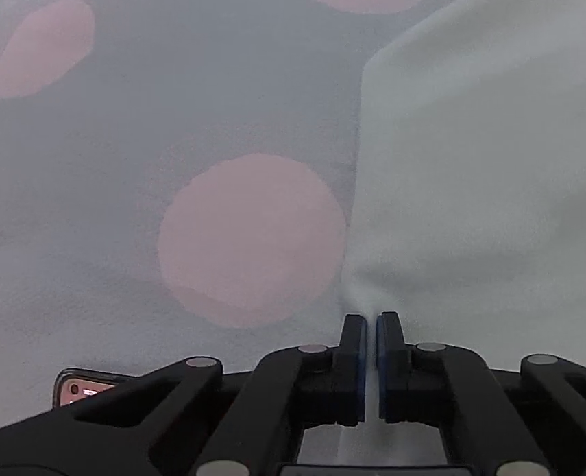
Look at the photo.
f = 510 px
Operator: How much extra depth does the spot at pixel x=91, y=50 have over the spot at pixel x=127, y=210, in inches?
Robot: 1.3 inches.
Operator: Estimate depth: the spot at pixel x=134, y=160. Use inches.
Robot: 8.5 inches.
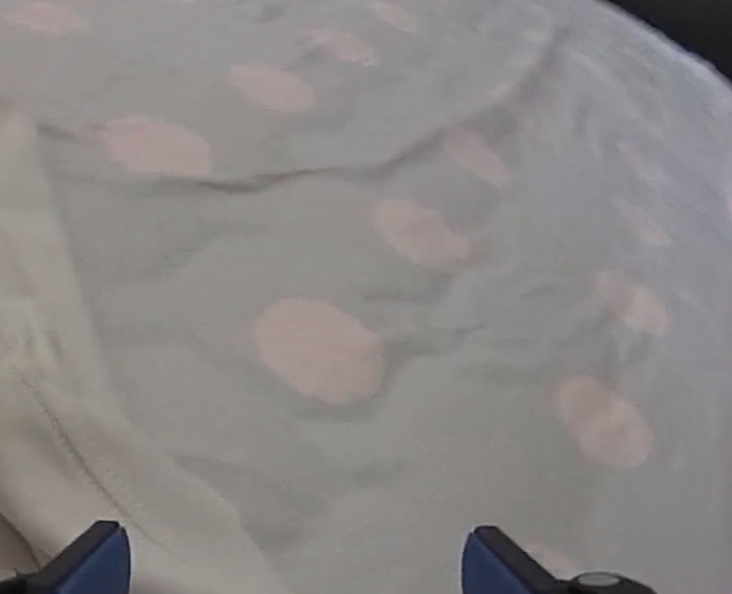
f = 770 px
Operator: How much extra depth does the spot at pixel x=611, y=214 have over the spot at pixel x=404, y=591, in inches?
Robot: 13.7 inches.
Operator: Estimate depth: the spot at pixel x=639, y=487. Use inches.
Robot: 16.4 inches.
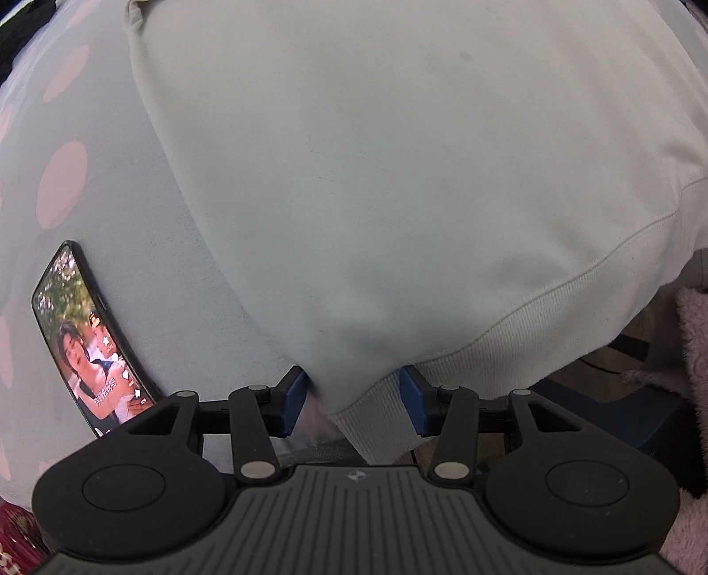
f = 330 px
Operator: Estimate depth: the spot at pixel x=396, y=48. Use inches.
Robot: 5.7 inches.
